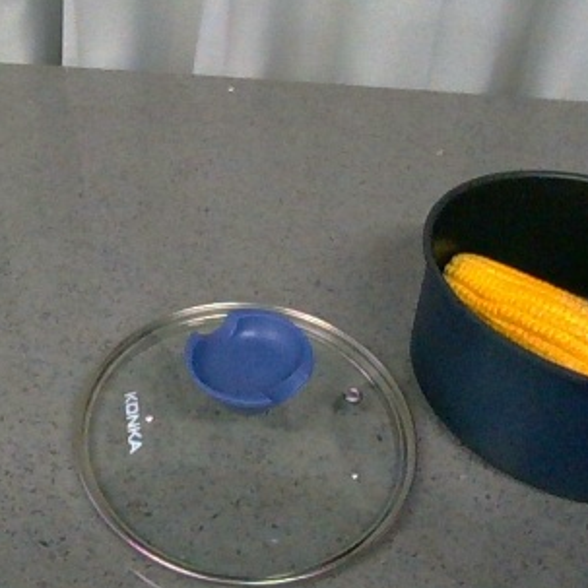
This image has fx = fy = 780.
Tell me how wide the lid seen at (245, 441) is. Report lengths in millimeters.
about 165 mm
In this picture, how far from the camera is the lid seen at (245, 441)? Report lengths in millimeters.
about 382 mm
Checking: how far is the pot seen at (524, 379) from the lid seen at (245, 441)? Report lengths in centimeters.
about 13.5 cm
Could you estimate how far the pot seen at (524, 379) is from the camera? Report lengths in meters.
about 0.331 m
